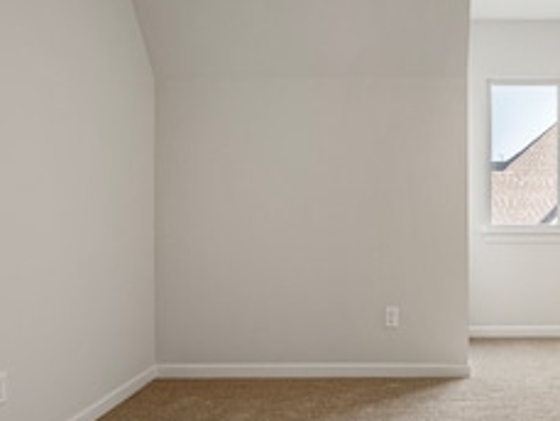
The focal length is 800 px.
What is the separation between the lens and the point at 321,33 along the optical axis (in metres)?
4.46

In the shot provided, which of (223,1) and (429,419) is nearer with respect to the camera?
(429,419)

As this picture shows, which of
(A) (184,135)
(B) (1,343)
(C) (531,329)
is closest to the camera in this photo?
(B) (1,343)

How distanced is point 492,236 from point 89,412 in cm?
310

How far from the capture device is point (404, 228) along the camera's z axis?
460 centimetres

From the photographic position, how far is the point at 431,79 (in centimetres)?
454

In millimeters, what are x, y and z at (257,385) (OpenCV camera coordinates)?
(-96, 976, 4625)

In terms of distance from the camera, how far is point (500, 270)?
5.74m

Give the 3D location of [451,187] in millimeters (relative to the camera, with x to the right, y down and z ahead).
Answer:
(995, -134, 4514)

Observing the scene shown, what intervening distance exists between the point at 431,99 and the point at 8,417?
2.67 meters

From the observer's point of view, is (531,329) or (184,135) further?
(531,329)

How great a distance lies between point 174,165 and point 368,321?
145 cm

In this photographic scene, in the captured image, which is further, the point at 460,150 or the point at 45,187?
the point at 460,150

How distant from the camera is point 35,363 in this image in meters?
3.47

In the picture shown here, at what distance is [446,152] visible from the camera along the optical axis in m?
4.53

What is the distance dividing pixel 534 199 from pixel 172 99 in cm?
277

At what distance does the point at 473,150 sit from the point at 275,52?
193cm

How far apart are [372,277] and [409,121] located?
37.0 inches

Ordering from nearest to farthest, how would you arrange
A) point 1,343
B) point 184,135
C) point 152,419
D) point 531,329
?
1. point 1,343
2. point 152,419
3. point 184,135
4. point 531,329

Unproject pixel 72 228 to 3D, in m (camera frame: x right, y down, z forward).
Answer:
(-0.89, 0.07, 3.79)

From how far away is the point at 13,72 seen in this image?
325 centimetres

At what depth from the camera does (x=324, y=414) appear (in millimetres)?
3924

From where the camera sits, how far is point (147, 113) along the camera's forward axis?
15.6 ft
